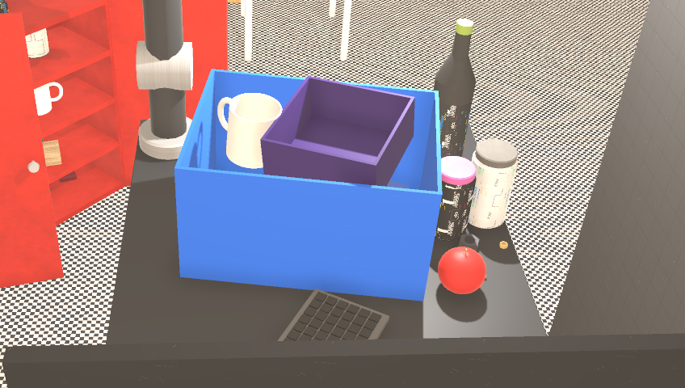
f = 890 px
### Compare the depth of the surface at <354, 187> and the bottle at <455, 92>. Which is farther?
[A] the bottle at <455, 92> [B] the surface at <354, 187>
A

### Estimate how far from the lens the nut at <469, 241> is.
[A] 1.58 m [B] 7.18 m [C] 3.37 m
A

### Looking at this photo, what's the depth of the surface at <653, 172>?
[A] 0.87 m [B] 1.76 m
B

### Check: the jar at <455, 197> nearer than 2.8 m to camera?
[A] Yes [B] No
A

### The surface at <664, 175>: less than 3.8 m from camera?
[A] No [B] Yes
B

### What depth does the camera see the bin at <339, 132> at?
[A] 0.99 m [B] 1.52 m [C] 0.65 m [D] 0.42 m
B

